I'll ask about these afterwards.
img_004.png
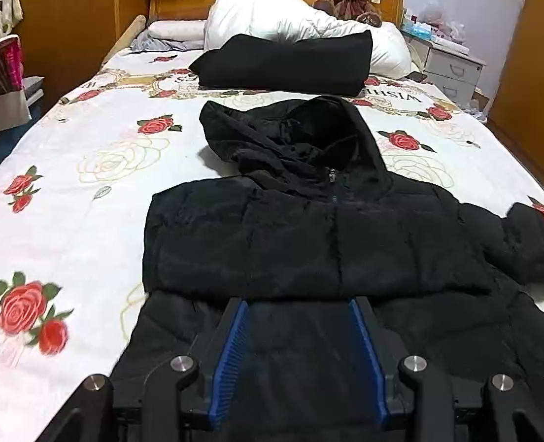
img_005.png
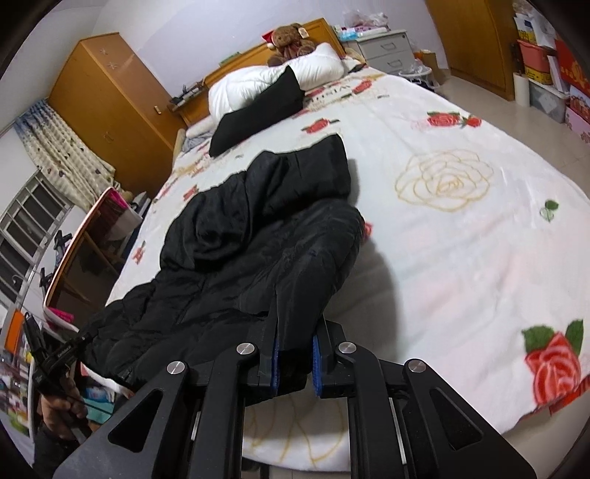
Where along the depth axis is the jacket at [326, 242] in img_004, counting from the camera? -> Roughly 32.3 centimetres.
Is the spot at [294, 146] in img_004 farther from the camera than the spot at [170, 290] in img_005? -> Yes.
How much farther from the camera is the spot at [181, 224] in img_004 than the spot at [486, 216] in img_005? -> 11.8 centimetres.
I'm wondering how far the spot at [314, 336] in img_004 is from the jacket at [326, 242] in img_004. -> Roughly 10.9 centimetres.
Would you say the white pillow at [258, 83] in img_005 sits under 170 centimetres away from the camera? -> Yes.
